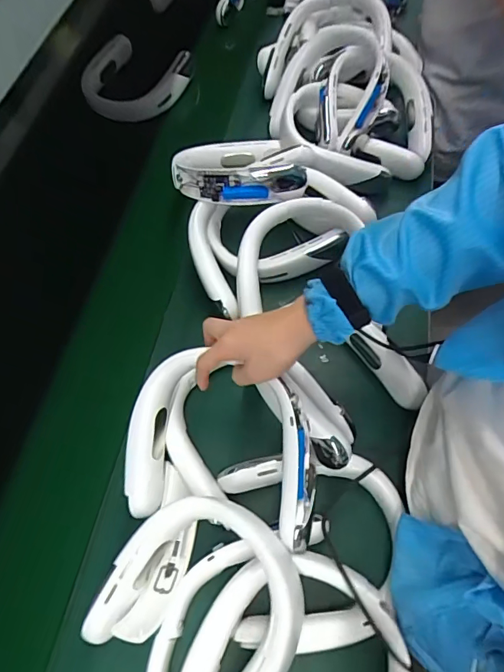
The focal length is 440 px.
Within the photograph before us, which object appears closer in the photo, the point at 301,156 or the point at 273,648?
the point at 273,648

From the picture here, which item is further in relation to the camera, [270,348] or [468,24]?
[468,24]

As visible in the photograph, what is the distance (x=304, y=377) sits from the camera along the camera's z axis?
0.555m

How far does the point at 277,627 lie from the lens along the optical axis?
38.9 cm

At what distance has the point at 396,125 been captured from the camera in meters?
0.828

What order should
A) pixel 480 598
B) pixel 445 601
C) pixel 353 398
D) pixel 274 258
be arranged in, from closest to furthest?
pixel 480 598
pixel 445 601
pixel 353 398
pixel 274 258

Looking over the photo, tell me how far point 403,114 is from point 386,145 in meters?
0.154

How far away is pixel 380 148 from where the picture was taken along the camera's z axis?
752 millimetres

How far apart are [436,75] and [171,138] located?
52.5cm

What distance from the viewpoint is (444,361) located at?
391 mm

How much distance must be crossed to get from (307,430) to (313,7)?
80.9 cm

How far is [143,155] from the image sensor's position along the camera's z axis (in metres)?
0.931

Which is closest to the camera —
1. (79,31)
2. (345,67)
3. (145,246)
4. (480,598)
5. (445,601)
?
(480,598)

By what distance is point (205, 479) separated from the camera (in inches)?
20.21

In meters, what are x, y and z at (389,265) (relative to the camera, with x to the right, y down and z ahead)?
(0.117, -0.060, 0.372)

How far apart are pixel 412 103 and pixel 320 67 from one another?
197mm

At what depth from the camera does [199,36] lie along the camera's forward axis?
3.188 feet

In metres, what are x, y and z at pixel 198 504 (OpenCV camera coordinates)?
(-0.055, 0.171, 0.445)

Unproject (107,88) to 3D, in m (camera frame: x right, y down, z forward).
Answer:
(-0.280, -0.481, 0.851)

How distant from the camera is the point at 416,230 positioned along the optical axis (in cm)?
37.2

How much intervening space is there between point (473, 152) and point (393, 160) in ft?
1.438

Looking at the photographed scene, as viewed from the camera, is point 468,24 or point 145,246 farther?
point 145,246

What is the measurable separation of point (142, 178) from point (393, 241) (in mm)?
759
